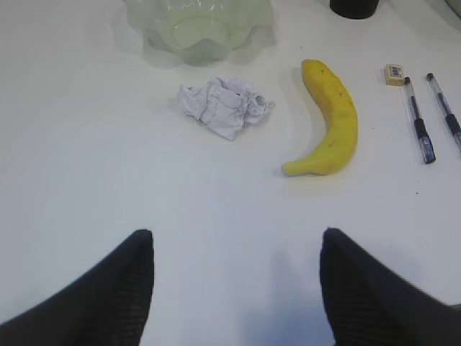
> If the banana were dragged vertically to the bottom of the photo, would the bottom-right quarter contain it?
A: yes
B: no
A: yes
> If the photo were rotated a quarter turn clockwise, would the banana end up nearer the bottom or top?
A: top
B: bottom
B: bottom
